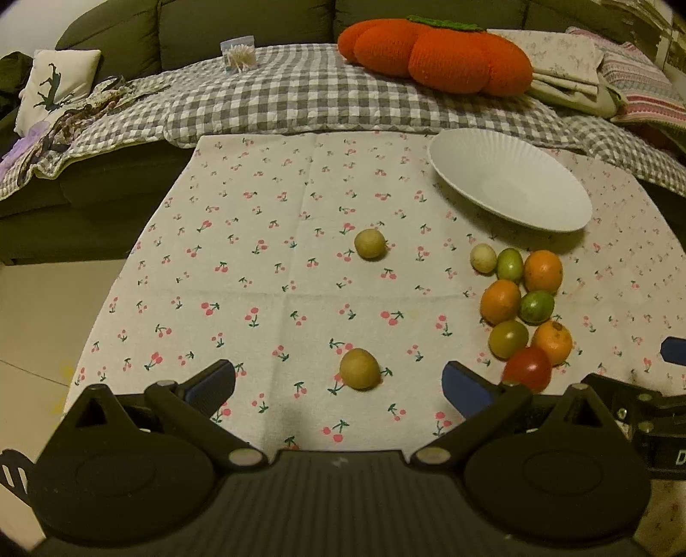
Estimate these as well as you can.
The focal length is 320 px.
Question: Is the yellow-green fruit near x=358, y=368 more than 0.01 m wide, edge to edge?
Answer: yep

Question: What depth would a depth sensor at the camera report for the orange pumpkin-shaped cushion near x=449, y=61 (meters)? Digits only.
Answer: 0.360

